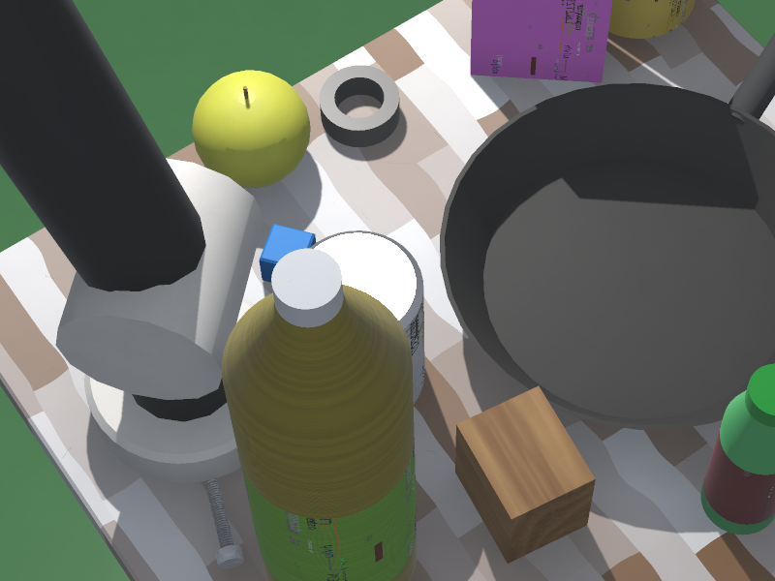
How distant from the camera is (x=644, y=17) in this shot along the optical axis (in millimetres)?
1212

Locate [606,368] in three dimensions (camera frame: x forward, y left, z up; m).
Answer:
(1.112, -0.131, -0.046)

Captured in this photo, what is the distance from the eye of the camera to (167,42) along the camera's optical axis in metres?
2.340

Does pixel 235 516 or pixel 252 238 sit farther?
pixel 235 516

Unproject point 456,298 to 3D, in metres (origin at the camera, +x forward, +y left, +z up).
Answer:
(1.096, -0.041, -0.005)

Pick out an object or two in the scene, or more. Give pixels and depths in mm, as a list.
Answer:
- bolt (227, 545): 1054 mm
- block (523, 473): 1014 mm

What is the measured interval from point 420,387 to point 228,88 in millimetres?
220

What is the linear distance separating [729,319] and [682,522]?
136 mm

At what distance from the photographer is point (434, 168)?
1191 millimetres

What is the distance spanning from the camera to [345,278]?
1024 millimetres

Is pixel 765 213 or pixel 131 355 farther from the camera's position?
pixel 765 213

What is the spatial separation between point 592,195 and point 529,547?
9.58 inches

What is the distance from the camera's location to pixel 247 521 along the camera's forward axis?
3.518ft

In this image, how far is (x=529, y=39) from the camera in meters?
1.187

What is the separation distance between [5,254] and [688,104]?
1.431ft

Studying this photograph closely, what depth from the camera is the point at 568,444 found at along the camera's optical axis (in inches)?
40.22

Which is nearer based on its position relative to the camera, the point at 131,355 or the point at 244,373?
the point at 244,373

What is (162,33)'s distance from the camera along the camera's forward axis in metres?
2.347
